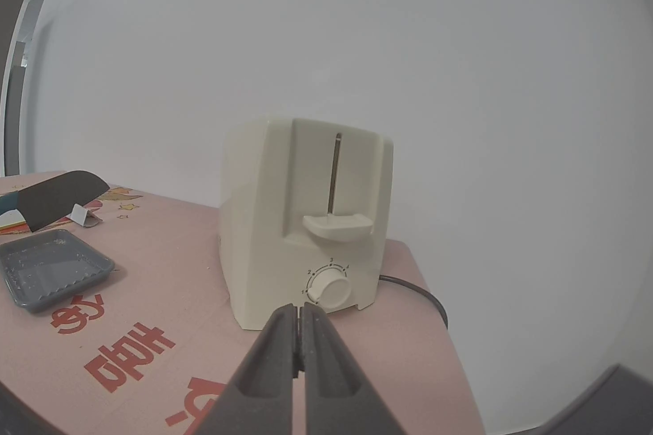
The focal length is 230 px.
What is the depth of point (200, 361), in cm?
12.4
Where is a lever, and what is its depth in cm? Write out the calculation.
Position in the image: (337, 227)
Opposite edges: (304, 228), (372, 228)
Apparent size = 372 − 304 = 68 px
True size ≈ 4.7 cm
Distance = focal length × true size / apparent size = 230 × 4.7 / 68 = 15.9 cm
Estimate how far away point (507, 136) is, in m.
0.309
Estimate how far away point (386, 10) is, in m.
0.341
